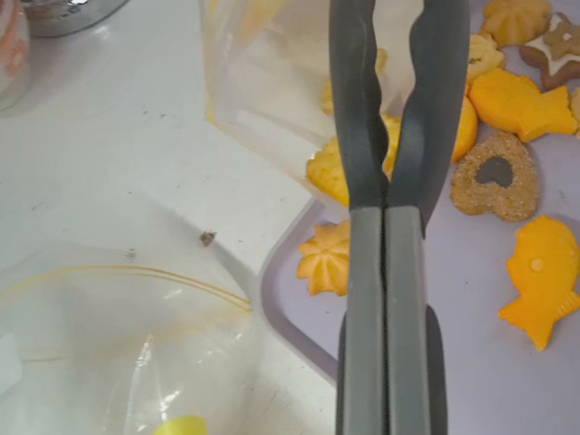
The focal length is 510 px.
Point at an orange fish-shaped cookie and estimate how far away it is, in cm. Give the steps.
Pixel: (542, 267)
Edge pixels: (534, 343), (554, 219)
Size in the image = √((554 - 534)² + (343 - 219)²) = 126 px
Real size ≈ 6.3 cm
Distance = focal length × real size / size in the image = 510 × 6.3 / 126 = 25.5 cm
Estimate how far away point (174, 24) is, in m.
0.383
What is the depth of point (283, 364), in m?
0.273
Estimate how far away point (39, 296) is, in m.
0.314
